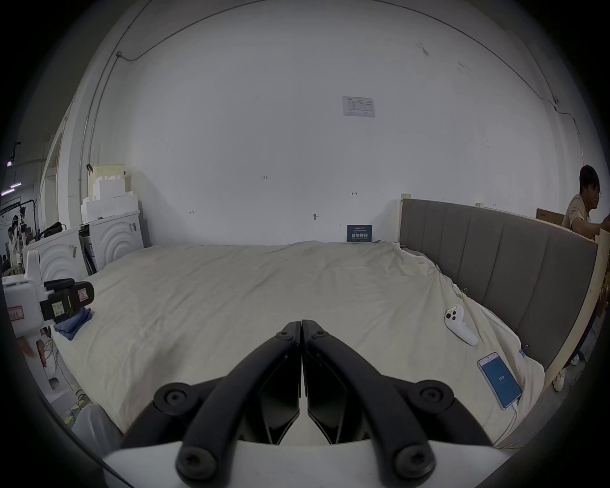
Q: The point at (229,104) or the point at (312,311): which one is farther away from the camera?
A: the point at (229,104)
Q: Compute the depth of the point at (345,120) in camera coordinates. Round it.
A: roughly 102 centimeters
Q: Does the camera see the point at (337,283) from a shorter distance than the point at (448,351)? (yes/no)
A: no
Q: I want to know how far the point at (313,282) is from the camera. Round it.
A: roughly 66 centimeters
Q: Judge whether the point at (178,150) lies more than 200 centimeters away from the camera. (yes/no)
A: no
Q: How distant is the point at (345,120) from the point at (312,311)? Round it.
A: roughly 118 centimeters
